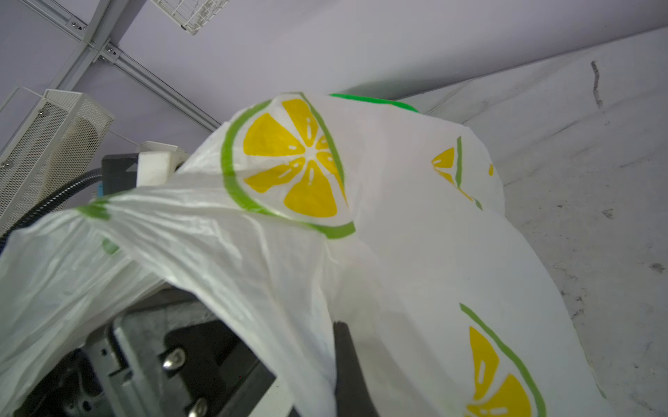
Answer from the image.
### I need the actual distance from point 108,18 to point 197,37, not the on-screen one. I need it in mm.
around 167mm

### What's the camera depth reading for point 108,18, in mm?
around 464mm

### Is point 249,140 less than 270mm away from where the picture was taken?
yep

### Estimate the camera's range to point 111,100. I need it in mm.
around 570mm

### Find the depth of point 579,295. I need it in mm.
around 237mm

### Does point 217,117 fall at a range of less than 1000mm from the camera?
yep

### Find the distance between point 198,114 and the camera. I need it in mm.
around 715mm

